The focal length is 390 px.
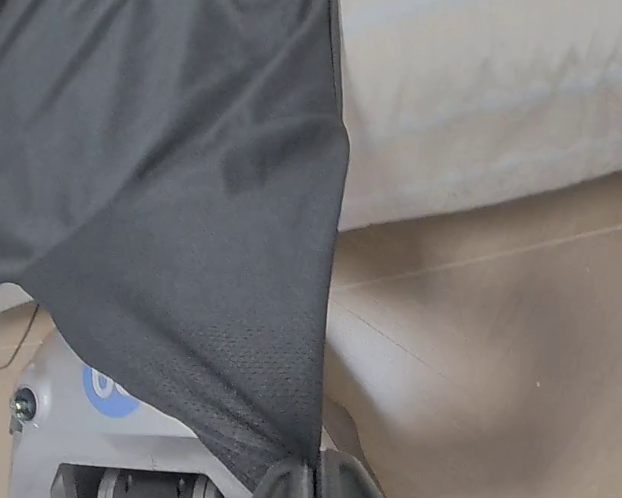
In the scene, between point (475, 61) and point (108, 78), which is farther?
point (108, 78)

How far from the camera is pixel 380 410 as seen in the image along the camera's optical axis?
57.1 cm

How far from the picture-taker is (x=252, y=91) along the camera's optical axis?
8.12 inches

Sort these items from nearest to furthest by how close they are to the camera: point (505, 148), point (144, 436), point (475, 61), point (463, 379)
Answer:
point (475, 61)
point (505, 148)
point (144, 436)
point (463, 379)

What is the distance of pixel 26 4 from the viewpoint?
28.8 cm

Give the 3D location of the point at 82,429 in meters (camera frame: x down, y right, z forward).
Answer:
(0.205, -0.261, 0.384)

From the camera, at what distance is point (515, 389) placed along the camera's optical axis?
0.522 metres

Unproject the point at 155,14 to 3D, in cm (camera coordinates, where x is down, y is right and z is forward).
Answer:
(-16.7, -10.9, 24.3)

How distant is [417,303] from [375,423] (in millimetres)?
197

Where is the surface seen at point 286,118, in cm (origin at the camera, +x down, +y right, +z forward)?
(-6.9, -1.3, 20.4)

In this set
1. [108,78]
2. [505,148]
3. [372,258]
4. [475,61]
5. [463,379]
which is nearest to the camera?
[475,61]

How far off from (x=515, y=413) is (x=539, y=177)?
378 mm

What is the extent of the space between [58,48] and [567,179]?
0.451 m

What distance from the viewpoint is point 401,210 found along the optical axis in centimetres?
34.4

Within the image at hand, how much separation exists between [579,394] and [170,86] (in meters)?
0.638

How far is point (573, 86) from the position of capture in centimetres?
21.6

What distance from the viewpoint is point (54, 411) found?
1.295 ft

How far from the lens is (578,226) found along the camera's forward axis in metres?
0.548

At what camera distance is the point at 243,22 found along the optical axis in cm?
22.4

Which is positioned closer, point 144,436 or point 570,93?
point 570,93

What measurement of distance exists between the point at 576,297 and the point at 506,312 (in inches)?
4.44

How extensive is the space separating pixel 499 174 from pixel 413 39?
0.487 ft
